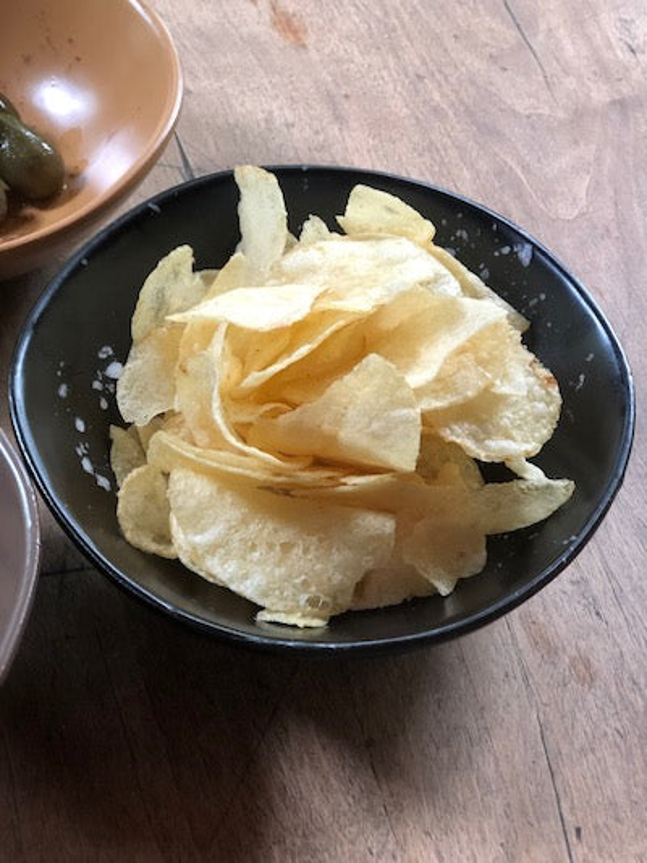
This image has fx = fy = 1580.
the pile of potato chips at pixel (329, 413) aperture needed	111 mm.
